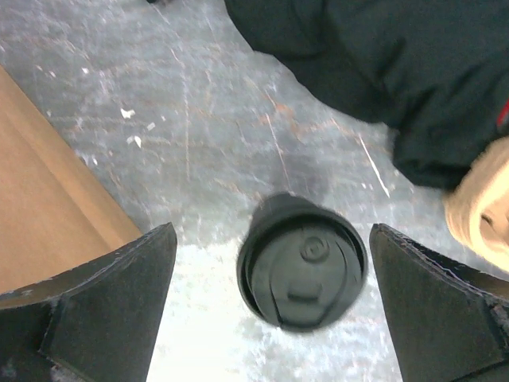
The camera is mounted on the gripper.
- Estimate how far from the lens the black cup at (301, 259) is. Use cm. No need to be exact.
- It's about 22 centimetres away.
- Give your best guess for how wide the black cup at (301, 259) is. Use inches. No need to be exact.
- roughly 3 inches
